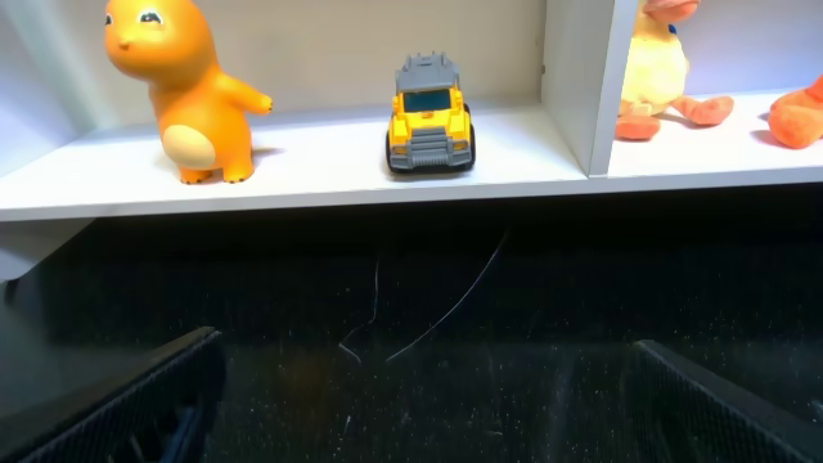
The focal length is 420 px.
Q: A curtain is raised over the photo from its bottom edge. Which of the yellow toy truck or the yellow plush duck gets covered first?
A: the yellow toy truck
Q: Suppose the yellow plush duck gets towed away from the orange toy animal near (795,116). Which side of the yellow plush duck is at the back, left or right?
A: right
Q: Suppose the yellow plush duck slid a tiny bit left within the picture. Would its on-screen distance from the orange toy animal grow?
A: yes
